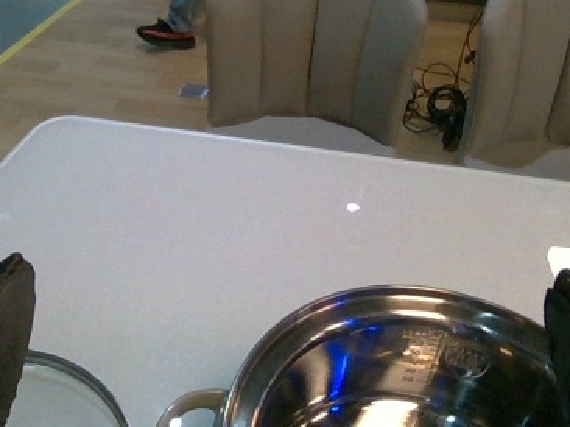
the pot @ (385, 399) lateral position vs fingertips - right 9.2 cm
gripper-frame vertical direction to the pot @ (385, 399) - down
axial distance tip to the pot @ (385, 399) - 19.0 cm
